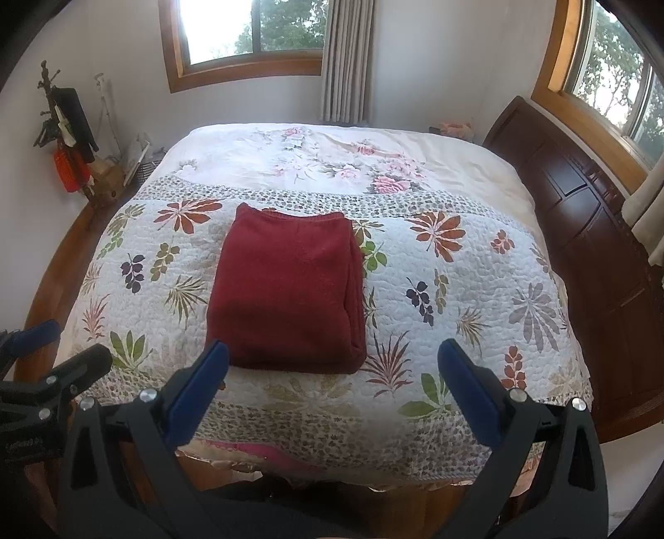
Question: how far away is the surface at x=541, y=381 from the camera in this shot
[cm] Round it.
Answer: 37

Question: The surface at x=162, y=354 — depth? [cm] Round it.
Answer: 36

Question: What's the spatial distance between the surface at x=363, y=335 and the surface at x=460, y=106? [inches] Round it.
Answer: 79

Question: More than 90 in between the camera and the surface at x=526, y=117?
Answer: no

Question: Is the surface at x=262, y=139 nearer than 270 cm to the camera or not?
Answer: yes

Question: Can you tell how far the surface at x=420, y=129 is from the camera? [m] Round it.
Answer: 1.74

